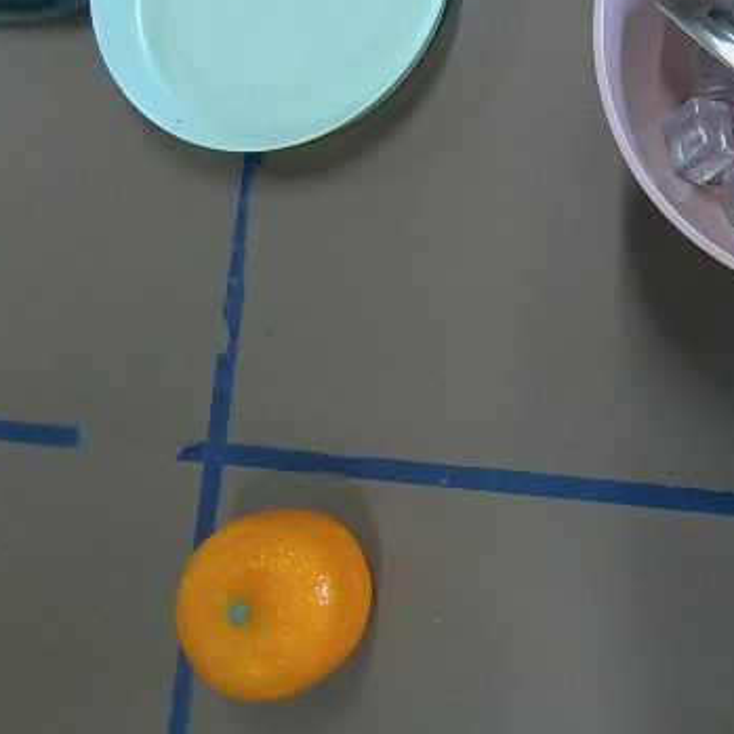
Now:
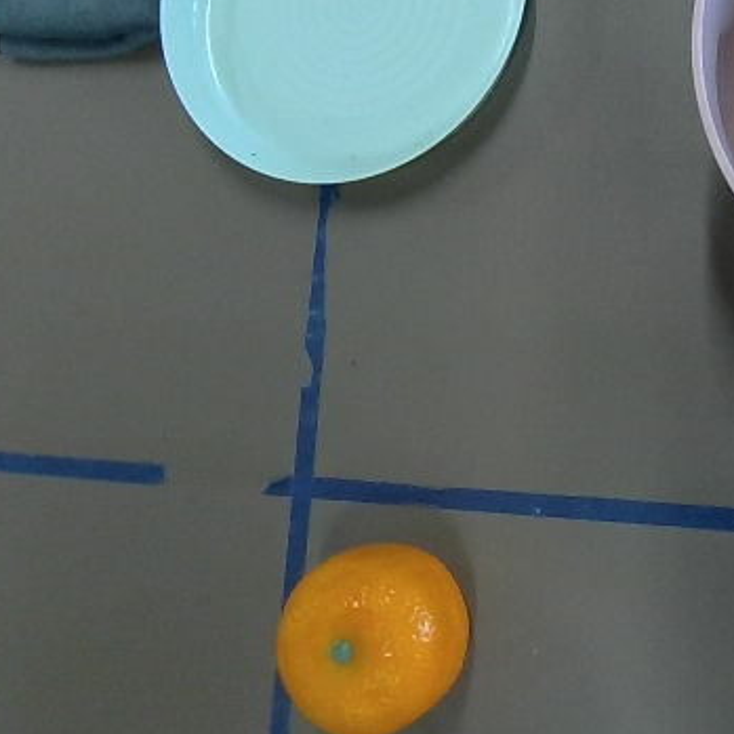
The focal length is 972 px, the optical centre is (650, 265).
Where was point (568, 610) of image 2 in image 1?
[472, 580]
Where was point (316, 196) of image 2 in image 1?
[240, 164]
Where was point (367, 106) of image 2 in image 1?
[292, 77]
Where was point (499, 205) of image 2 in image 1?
[419, 178]
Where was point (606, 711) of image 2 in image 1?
[505, 681]
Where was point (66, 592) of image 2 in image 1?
out of view
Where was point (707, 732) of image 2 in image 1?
[602, 703]
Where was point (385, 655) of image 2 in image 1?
[282, 617]
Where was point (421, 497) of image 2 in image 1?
[331, 466]
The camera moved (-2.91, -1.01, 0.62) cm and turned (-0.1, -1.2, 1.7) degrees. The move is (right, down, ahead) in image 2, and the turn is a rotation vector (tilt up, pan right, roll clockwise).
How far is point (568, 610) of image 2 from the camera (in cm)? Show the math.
In image 1: (472, 580)
Lens distortion: small
With the camera's turn undone = (472, 580) rotated by (0.1, 1.2, -1.7) degrees = (502, 582)
Shift in x = 502 − 568 = -66 px
Pixels from centre = 502 − 650 = -148 px
Depth = (focal length × move right − pixels from centre × move ahead) ÷ shift = (972 × (-2.91) − (-148) × 0.62) ÷ (-66) = (-2828.52 − (-91.76)) ÷ (-66) = -2736.76 ÷ (-66) = 41.5 cm
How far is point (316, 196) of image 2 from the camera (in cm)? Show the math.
In image 1: (240, 164)
Lens distortion: small
With the camera's turn undone = (240, 164) rotated by (0.1, 1.2, -1.7) degrees = (261, 175)
Shift in x = 261 − 316 = -55 px
Pixels from centre = 261 − 650 = -389 px
Depth = (focal length × move right − pixels from centre × move ahead) ÷ shift = (972 × (-2.91) − (-389) × 0.62) ÷ (-55) = (-2828.52 − (-241.18)) ÷ (-55) = -2587.34 ÷ (-55) = 47.0 cm
